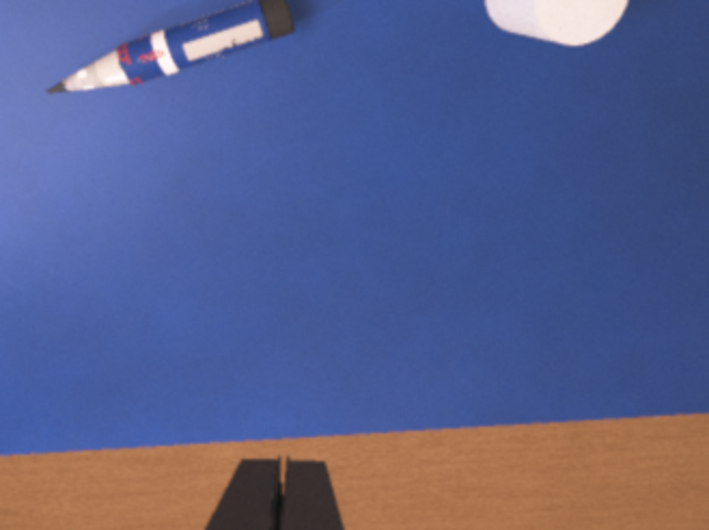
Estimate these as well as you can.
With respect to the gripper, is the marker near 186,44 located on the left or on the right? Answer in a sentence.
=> Relative to the gripper, the marker near 186,44 is on the left.
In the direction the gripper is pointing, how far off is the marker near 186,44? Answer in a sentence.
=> In the gripper's forward direction, the gap from the tips to the marker near 186,44 measures 177 millimetres.
